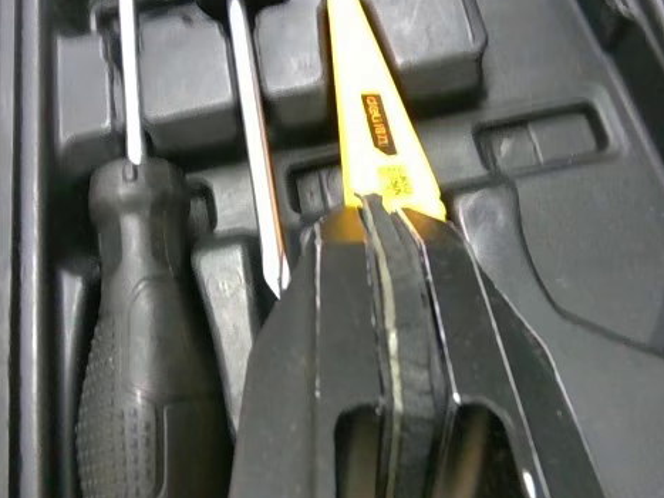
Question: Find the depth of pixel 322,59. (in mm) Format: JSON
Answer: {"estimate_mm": 117}

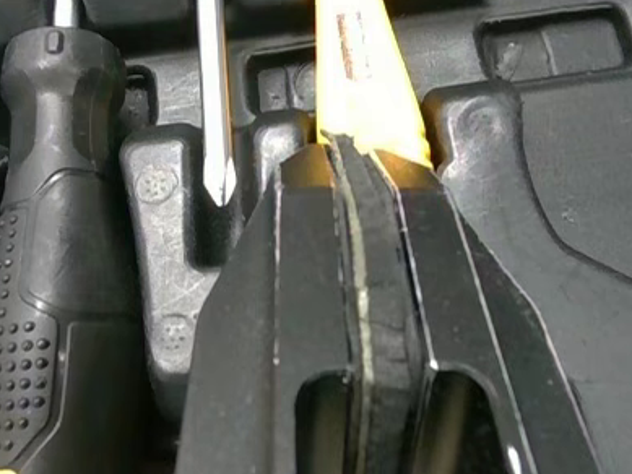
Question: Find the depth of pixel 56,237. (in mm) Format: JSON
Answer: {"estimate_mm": 93}

